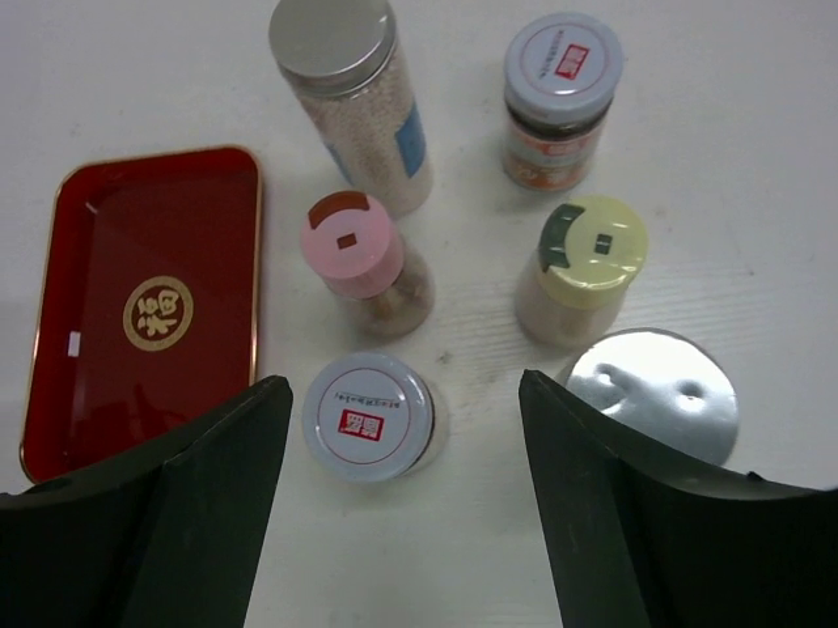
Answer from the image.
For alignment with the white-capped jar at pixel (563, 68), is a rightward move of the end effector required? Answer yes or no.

yes

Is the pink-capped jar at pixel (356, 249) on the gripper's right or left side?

Left, no doubt.

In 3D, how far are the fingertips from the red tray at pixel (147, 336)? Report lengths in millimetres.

About 293 mm straight-line.

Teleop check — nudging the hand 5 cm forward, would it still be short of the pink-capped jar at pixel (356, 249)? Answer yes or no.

yes

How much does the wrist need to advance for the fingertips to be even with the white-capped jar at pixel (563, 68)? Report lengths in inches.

7.5 in from the fingertips.

